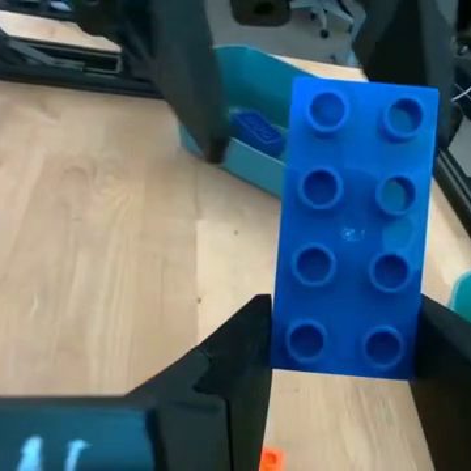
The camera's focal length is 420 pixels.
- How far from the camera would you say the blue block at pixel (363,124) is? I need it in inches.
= 3.5
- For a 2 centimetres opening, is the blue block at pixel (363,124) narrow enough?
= No.
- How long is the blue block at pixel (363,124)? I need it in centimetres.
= 6.2
